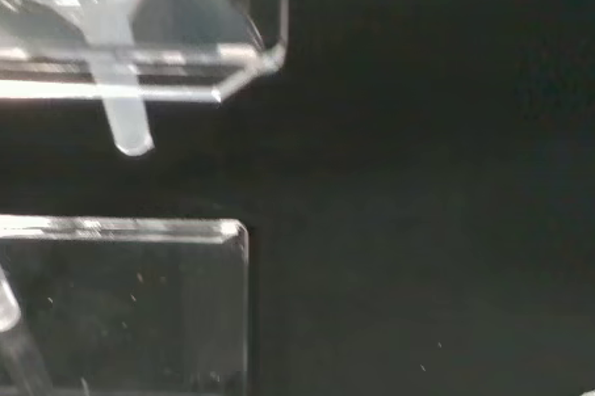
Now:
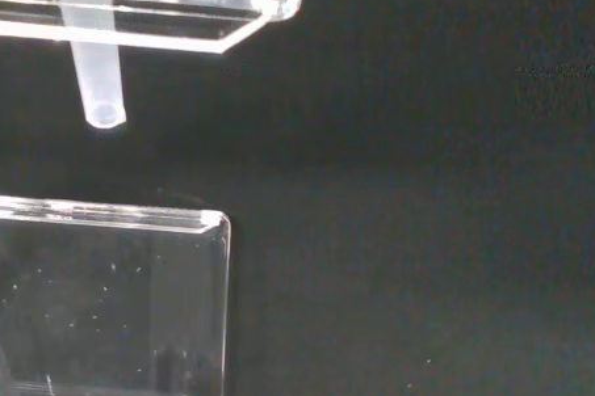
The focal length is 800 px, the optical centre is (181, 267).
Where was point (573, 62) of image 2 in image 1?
[568, 58]
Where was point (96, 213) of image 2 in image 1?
[122, 229]
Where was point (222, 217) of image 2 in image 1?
[240, 226]
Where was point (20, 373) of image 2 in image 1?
[59, 379]
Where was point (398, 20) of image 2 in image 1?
[398, 28]
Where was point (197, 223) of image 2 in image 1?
[217, 233]
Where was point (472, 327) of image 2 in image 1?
[478, 316]
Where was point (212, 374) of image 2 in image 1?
[235, 372]
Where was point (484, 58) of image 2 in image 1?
[482, 59]
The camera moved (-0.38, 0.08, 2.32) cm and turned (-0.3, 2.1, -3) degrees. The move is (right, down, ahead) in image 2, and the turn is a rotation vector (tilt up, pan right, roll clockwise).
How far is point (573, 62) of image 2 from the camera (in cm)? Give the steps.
In image 1: (568, 58)
Lens distortion: small
Corrected for the turn = (568, 58) rotated by (0.3, -2.1, 3) degrees = (543, 77)
Parallax in x = 543 - 573 = -30 px
Pixels from centre = 543 - 181 = 362 px
Depth = (focal length * move right - pixels from centre * move ahead) / parallax = (800 * (-0.38) - 362 * 2.32) / (-30) = (-304 - 839.84) / (-30) = -1143.84 / (-30) = 38.1 cm
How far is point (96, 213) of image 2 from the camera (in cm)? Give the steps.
In image 1: (122, 229)
Lens distortion: small
Corrected for the turn = (122, 229) rotated by (0.3, -2.1, 3) degrees = (95, 221)
Parallax in y = 221 - 213 = 8 px, too small to triangulate
Estimated depth ~ 32.4 cm
